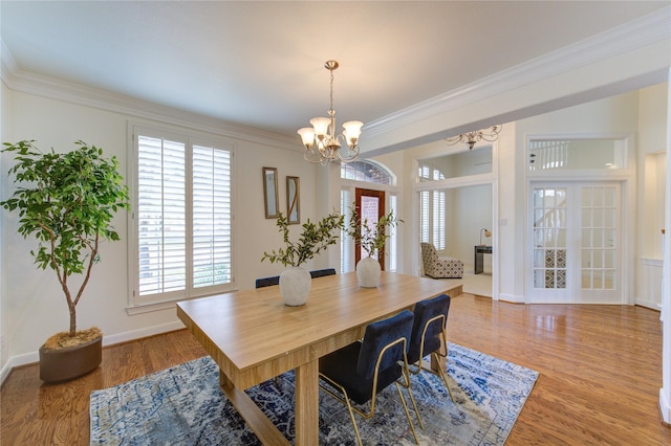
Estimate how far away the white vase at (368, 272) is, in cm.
234.8
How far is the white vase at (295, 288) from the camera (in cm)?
181.9
